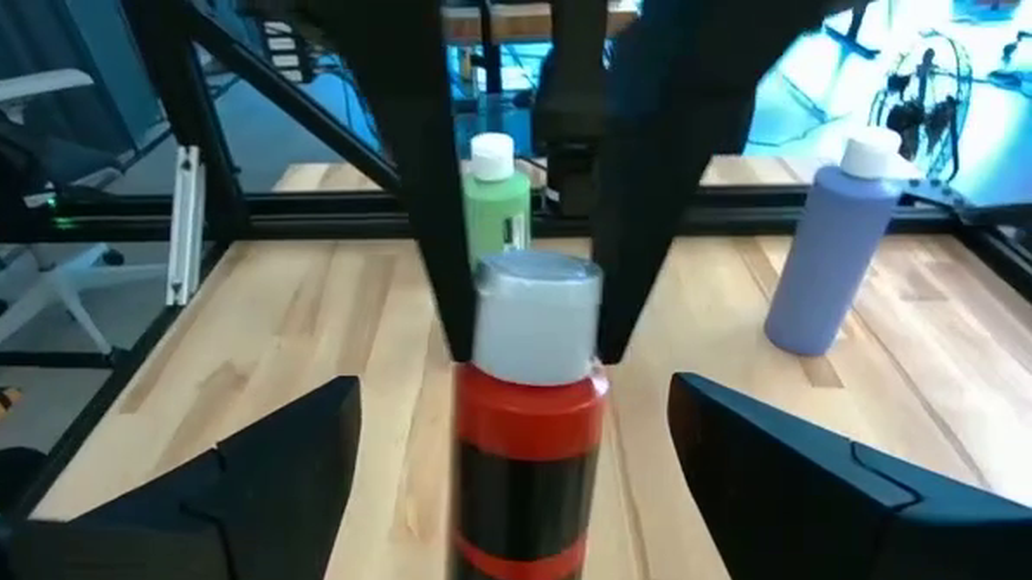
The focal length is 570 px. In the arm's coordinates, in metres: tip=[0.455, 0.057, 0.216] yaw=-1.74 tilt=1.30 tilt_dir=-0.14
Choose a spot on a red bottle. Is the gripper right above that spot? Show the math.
Red bottle: pixel (527, 459)
Where the gripper would land: (529, 401)
Error right in the image ~ -0.002 m
Error up in the image ~ -0.006 m
Image right, in the arm's axes = (cos(yaw), sin(yaw)) = (cos(-1.74), sin(-1.74)) = (-0.168, -0.986)
Image up, in the arm's axes = (-sin(yaw), cos(yaw)) = (0.986, -0.168)
Move = error right * image right + error up * image up = -0.002 * (-0.168, -0.986) + (-0.006) * (0.986, -0.168) = (-0.006, 0.003) m
Goal = tip + move = (0.455, 0.057) + (-0.006, 0.003) = (0.449, 0.060) m
Length of the move = sqrt((-0.006)**2 + 0.003**2) = 0.007 m
Lined up (within 0.02 m)? 0.007 < 0.02, so yes
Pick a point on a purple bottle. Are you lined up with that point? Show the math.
Purple bottle: pixel (835, 243)
Where the gripper would land: (529, 401)
Error right in the image ~ 0.216 m
Error up in the image ~ 0.247 m
Image right, in the arm's axes = (cos(yaw), sin(yaw)) = (cos(-1.74), sin(-1.74)) = (-0.168, -0.986)
Image up, in the arm's axes = (-sin(yaw), cos(yaw)) = (0.986, -0.168)
Move = error right * image right + error up * image up = 0.216 * (-0.168, -0.986) + 0.247 * (0.986, -0.168) = (0.207, -0.254) m
Goal = tip + move = (0.455, 0.057) + (0.207, -0.254) = (0.662, -0.197) m
Length of the move = sqrt(0.207**2 + (-0.254)**2) = 0.328 m
Lined up (within 0.02 m)? 0.328 >= 0.02, so no
